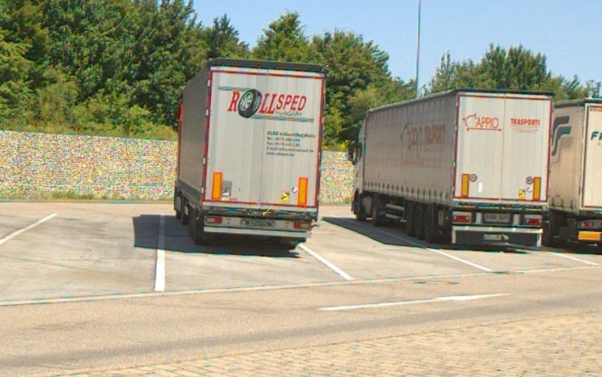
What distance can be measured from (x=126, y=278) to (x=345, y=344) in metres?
9.66

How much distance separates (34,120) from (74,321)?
4003 cm

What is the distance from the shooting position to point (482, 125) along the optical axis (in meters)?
32.6

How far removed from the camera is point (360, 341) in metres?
11.5

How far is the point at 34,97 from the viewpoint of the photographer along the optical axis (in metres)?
53.4

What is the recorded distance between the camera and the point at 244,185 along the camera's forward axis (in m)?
26.9

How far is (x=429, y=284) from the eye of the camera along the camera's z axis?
21488 millimetres

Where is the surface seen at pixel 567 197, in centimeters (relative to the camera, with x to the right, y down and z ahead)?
(731, 25, 3493)

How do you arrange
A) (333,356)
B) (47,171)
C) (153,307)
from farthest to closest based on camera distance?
(47,171) → (153,307) → (333,356)

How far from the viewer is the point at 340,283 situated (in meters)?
21.6

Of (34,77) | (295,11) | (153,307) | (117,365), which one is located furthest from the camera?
(295,11)

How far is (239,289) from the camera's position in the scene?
766 inches

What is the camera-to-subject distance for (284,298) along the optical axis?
17.9m

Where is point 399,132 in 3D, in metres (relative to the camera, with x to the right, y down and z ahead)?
(3.12, -1.71, 39.98)

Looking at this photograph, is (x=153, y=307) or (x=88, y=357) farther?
(x=153, y=307)

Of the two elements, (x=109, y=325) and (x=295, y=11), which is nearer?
(x=109, y=325)

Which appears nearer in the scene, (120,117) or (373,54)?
(120,117)

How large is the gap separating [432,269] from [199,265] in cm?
504

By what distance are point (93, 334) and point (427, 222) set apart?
2376 cm

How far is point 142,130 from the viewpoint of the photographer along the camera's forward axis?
57.6 m

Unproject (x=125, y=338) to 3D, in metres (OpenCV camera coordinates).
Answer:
(-1.79, 1.45, 12.51)

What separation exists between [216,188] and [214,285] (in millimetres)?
6887

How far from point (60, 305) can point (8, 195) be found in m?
33.8
